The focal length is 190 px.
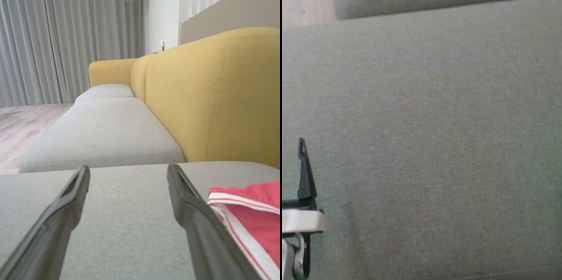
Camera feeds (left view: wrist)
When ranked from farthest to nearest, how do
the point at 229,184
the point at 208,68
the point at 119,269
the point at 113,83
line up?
the point at 113,83
the point at 208,68
the point at 229,184
the point at 119,269

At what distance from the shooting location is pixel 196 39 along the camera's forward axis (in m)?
1.392

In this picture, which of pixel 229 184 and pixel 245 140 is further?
pixel 245 140

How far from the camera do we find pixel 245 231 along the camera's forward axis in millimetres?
224

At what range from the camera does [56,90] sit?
347.8cm

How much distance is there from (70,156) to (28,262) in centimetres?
57.0

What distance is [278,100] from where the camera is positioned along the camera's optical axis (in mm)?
538

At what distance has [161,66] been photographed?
1.071 m

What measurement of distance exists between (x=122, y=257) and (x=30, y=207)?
18.1 centimetres

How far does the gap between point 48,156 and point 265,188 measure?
1.866 feet

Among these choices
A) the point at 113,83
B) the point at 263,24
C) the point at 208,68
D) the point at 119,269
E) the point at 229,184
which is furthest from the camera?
the point at 113,83

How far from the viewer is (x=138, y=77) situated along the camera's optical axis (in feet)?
6.041

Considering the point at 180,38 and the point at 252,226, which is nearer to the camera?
the point at 252,226

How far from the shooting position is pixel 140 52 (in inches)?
138.65

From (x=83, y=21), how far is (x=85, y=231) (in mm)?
3715

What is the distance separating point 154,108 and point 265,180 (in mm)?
906

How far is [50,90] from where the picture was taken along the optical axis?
346.1 cm

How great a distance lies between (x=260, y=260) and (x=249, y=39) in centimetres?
51.1

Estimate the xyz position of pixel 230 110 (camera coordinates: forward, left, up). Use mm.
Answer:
(537, -240, 77)

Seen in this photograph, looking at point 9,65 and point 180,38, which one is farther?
point 9,65

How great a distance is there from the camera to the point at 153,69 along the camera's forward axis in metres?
1.298

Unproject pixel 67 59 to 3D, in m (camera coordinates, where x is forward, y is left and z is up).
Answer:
(3.349, 1.265, 1.403)

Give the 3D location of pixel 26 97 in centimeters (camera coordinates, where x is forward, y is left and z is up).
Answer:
(342.3, 207.1, 78.8)
